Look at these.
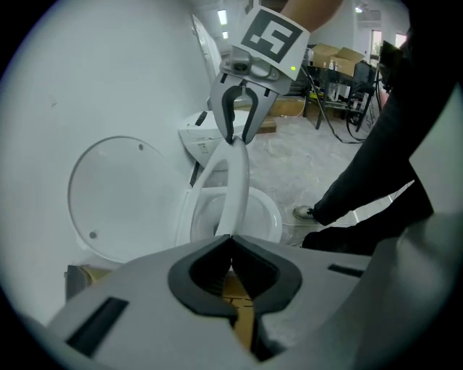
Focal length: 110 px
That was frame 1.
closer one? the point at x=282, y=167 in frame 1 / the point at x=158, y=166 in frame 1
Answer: point at x=158, y=166 in frame 1
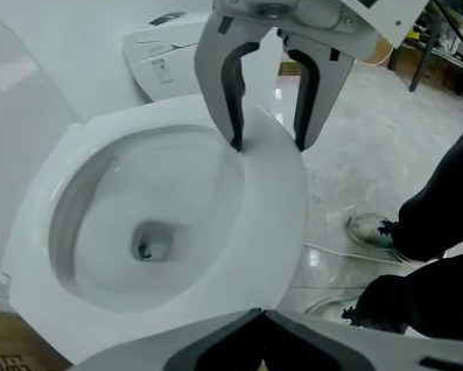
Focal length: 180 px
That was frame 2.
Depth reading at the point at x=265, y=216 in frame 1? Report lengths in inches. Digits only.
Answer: 17.4
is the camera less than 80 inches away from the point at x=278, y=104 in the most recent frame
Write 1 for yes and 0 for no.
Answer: 1
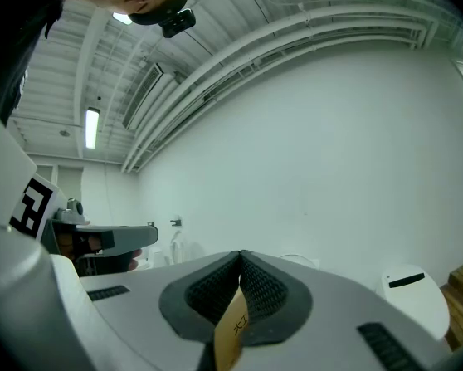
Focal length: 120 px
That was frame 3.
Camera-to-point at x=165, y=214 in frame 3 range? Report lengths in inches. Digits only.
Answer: 83.0
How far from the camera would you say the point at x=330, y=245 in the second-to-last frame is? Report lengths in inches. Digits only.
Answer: 18.7
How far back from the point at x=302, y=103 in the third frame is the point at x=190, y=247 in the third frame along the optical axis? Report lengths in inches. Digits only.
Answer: 27.3
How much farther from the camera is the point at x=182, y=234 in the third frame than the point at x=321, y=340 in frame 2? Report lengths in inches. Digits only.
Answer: 68.1
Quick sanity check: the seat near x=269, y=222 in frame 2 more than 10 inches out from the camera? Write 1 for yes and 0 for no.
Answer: 0
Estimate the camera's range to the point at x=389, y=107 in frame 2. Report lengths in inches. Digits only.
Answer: 31.6
